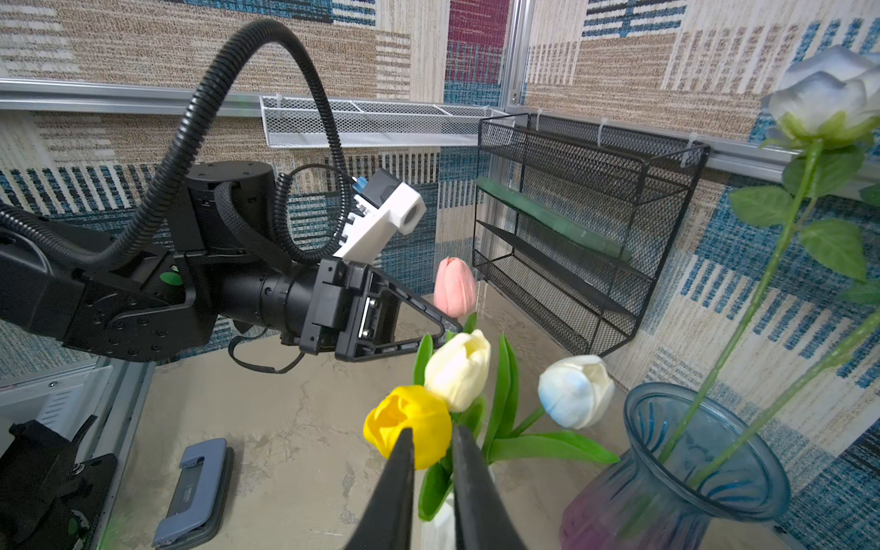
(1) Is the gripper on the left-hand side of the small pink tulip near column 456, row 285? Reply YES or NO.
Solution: YES
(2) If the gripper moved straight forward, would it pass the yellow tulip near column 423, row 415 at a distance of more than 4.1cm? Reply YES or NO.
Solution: NO
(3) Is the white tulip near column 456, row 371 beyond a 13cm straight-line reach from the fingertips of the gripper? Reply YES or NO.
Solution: NO
